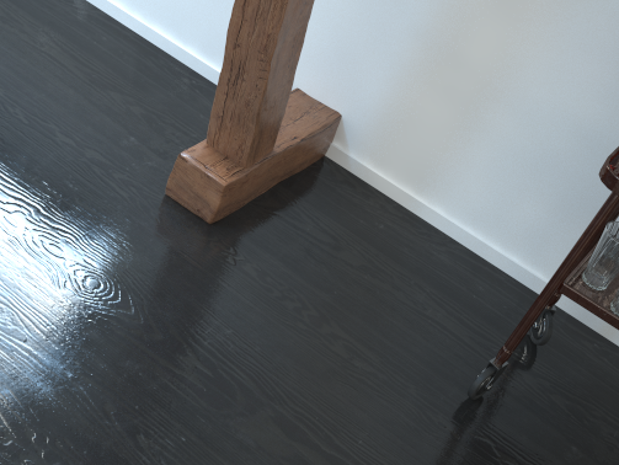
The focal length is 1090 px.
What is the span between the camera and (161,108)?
3.42 meters

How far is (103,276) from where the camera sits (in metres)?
2.75

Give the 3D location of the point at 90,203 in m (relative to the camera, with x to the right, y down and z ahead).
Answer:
(-0.60, -0.08, 2.95)

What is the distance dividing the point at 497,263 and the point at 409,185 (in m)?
0.35

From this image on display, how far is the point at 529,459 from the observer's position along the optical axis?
2.75m

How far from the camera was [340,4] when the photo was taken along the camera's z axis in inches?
129

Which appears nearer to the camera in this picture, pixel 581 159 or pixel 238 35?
pixel 238 35

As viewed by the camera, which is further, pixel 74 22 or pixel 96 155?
pixel 74 22

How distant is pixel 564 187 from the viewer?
123 inches

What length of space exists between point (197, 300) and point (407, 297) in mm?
628

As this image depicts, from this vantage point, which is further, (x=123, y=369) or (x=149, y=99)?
(x=149, y=99)

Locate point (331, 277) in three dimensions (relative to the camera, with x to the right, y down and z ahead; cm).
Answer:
(6, 12, 305)

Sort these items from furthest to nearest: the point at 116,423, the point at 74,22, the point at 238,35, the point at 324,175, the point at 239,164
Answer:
the point at 74,22 > the point at 324,175 > the point at 239,164 > the point at 238,35 > the point at 116,423

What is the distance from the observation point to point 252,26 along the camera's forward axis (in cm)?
275

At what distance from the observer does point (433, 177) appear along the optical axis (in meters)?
3.34

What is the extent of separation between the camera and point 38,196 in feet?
9.54

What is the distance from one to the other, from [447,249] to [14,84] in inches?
55.4

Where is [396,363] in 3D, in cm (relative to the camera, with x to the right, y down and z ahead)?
(22, 33, 286)

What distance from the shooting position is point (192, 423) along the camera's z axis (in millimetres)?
2482

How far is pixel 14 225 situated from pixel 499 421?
1.33m

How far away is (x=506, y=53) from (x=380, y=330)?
2.76 feet

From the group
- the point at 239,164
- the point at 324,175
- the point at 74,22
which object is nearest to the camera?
the point at 239,164

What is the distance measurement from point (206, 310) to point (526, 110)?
1066 mm
